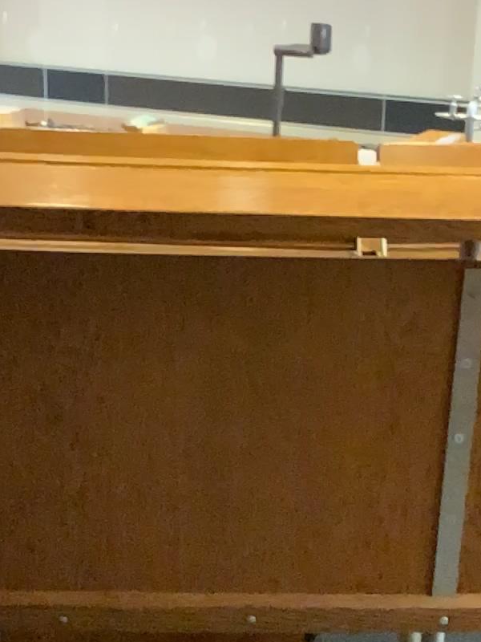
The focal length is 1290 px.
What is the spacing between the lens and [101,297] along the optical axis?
1.34 m

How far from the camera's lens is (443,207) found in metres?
1.19

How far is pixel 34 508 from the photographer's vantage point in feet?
4.70

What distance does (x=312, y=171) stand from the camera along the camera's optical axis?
122cm

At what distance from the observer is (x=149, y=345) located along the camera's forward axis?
53.6 inches

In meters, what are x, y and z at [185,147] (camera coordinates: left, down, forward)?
(0.05, -0.17, 1.26)

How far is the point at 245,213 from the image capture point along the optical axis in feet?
3.86

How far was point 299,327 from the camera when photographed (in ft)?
4.45

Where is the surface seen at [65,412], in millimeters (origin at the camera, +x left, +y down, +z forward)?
(187, 96, 1390)

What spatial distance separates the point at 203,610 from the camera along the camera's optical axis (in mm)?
1471

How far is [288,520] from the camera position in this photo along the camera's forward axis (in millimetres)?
1445
